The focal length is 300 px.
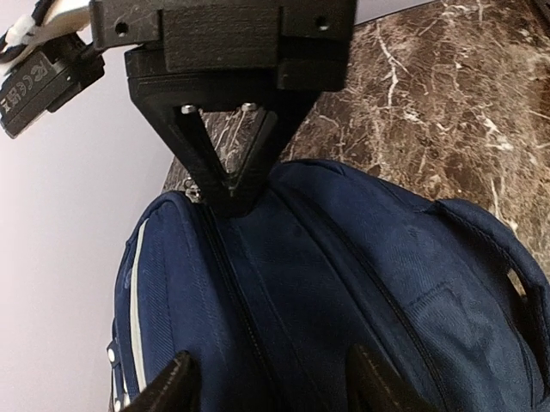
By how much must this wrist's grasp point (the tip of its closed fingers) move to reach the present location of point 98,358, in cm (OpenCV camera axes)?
(-35.2, 25.9, 39.2)

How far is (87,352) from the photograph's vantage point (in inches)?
18.48

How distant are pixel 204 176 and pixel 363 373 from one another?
0.317ft

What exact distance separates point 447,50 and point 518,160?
177 mm

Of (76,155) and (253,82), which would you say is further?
(76,155)

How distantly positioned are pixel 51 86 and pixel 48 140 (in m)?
0.513

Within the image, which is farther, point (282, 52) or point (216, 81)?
point (216, 81)

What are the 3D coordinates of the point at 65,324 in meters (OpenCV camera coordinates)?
(-0.392, 0.229, 0.448)

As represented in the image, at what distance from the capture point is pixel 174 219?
0.140 meters

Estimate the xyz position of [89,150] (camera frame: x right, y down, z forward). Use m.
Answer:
(-0.363, -0.115, 0.520)

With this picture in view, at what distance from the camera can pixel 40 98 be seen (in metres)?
0.085

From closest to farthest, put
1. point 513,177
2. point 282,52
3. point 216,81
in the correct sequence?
point 282,52 → point 216,81 → point 513,177

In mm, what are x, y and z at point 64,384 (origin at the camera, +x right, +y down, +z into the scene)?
(-406, 355, 417)

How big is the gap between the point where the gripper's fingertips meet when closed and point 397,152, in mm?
263

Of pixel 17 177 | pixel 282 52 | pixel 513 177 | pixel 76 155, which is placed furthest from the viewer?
pixel 76 155

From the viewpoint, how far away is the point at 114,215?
1.820ft

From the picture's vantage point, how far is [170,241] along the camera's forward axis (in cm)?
13.6

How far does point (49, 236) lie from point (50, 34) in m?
0.515

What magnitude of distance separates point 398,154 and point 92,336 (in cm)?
61.7

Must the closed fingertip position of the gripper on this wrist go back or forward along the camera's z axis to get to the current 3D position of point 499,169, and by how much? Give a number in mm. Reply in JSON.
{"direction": "forward", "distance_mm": 115}

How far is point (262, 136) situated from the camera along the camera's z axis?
111mm

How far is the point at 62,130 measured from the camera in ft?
1.556

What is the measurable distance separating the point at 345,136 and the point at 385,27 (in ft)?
0.695

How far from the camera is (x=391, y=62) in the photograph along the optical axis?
13.27 inches

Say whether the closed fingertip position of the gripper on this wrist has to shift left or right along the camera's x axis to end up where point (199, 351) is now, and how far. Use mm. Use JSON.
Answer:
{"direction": "left", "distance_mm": 25}

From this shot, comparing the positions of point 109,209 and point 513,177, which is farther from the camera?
point 109,209

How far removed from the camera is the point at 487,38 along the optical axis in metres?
0.249
